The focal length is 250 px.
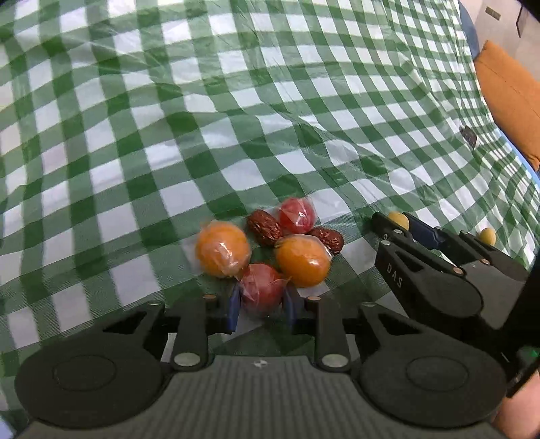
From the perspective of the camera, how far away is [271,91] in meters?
0.292

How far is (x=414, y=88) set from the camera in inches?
14.32

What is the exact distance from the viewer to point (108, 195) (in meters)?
0.198

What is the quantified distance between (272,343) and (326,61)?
0.375 m

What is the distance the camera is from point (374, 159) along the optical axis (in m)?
0.277

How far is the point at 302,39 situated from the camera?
0.971 feet

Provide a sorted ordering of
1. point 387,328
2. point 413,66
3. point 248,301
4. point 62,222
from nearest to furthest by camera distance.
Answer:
1. point 387,328
2. point 248,301
3. point 62,222
4. point 413,66

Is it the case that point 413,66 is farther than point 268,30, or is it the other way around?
point 413,66

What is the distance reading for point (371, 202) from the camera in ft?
0.790

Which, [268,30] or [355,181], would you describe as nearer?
[355,181]

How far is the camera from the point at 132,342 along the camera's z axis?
0.061 meters

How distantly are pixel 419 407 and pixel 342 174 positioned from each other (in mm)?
243

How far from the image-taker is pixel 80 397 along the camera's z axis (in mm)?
35

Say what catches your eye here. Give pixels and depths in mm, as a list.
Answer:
- green checked cloth (236, 118): 261 mm
- wrapped orange fruit (223, 248): 162 mm
- wrapped red fruit (262, 290): 141 mm

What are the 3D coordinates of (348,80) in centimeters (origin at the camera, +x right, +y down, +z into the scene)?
(13.3, -22.4, 32.6)

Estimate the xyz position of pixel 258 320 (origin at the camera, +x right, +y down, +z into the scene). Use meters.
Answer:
(-0.003, 0.066, 0.166)

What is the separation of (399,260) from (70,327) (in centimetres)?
23.4

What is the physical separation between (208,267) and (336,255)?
0.348 feet
